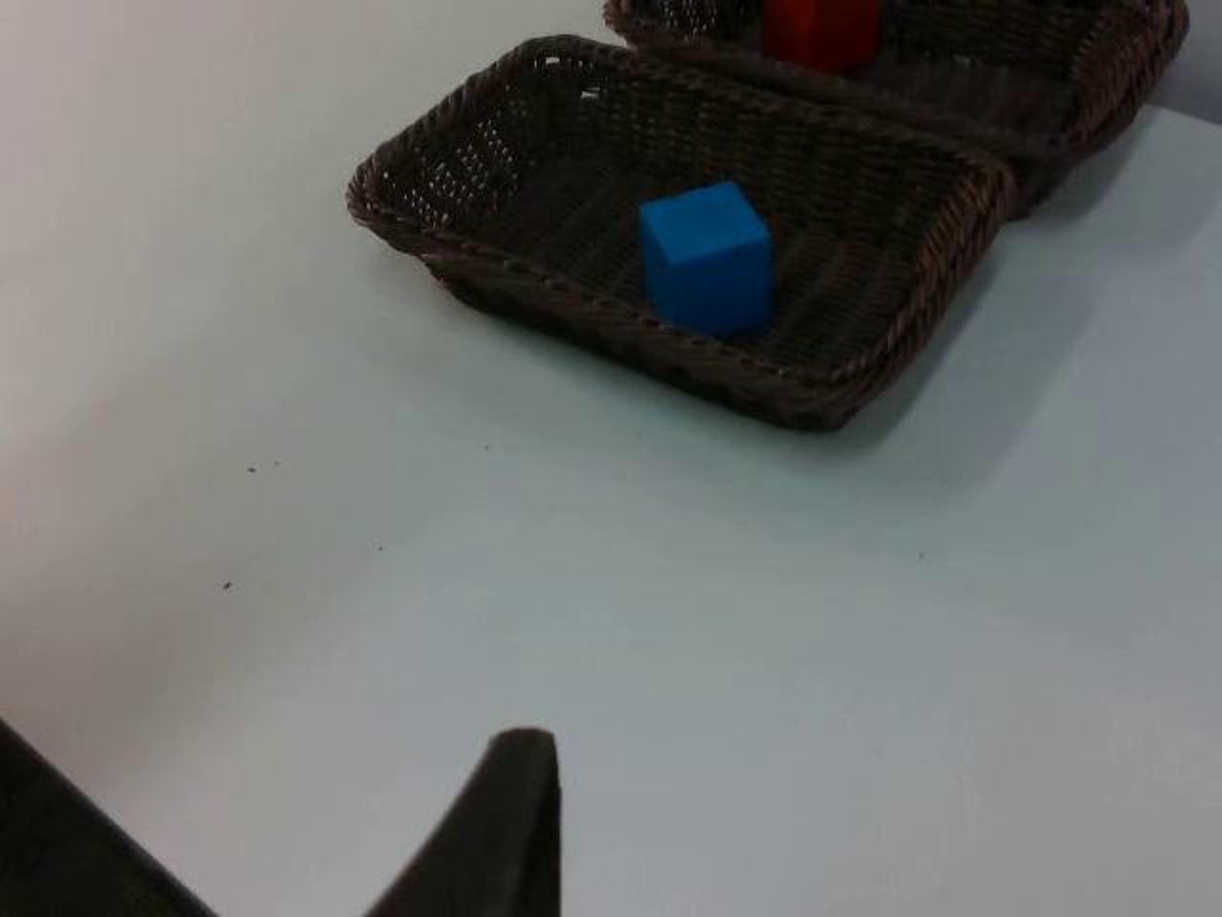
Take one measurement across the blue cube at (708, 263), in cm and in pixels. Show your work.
Actual size ≈ 6.3 cm
Edge pixels: (646, 279), (772, 247)
Apparent size = sqrt((772 - 646)^2 + (279 - 247)^2) = 130 px
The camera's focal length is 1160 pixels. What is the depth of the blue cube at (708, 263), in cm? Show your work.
Depth = focal length * actual size / apparent size = 1160 * 6.3 / 130 = 56.2 cm
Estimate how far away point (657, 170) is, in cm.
65.4
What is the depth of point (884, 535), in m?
0.50
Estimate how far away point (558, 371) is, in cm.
57.4
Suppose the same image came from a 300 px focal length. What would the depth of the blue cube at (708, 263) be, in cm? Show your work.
Depth = focal length * actual size / apparent size = 300 * 6.3 / 130 = 14.5 cm
